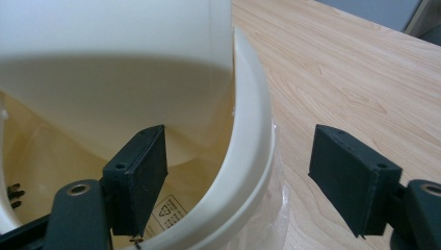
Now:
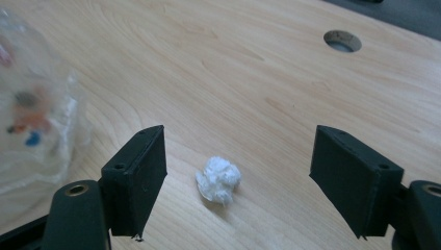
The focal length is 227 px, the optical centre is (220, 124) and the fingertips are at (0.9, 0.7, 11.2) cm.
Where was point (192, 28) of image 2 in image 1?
[355, 97]
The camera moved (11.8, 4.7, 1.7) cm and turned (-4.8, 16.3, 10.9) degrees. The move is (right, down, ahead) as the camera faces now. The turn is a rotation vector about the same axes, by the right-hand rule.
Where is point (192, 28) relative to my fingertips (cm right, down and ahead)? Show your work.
Same point in image 1: (355, 97)
Lens distortion: small
With the camera's turn undone = (355, 97) rotated by (4.8, -16.3, -10.9) degrees = (272, 65)
Shift in x = 272 - 192 = 80 px
Pixels from centre = 272 - 220 = 52 px
Depth = (focal length · move right - pixels from centre · move ahead) / shift = (227 · 11.8 - 52 · 1.7) / 80 = (2678.6 - 88.4) / 80 = 2590.2 / 80 = 32.4 cm
Right of the camera = (x - centre x) · depth / focal length = (192 - 220) · 32.4 / 227 = -4.0 cm
Down from the camera = (y - centre y) · depth / focal length = (28 - 124) · 32.4 / 227 = -13.7 cm
From the fingertips = (right, down, depth) - fingertips = (-4.0, -13.7, 32.4) - (0.9, 0.7, 11.2) = (-4.9, -14.4, 21.2) cm
Is that point where the fingertips would close? no
